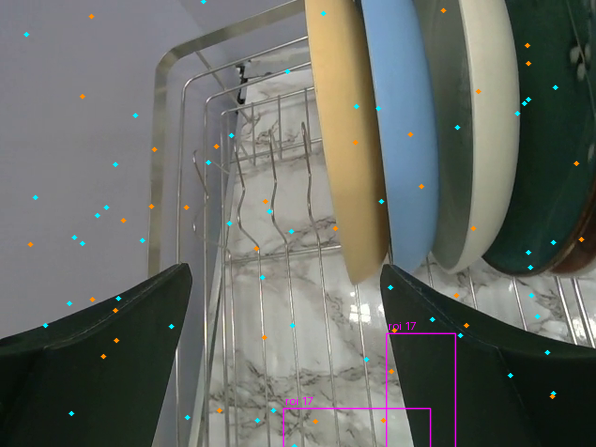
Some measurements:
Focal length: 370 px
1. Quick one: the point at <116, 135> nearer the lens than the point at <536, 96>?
no
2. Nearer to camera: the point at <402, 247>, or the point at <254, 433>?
point at <402, 247>
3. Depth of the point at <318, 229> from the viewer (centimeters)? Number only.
36.6
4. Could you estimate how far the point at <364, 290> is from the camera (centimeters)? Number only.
33.5
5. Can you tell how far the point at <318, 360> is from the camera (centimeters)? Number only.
33.4
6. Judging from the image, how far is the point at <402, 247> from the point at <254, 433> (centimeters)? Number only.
25.9
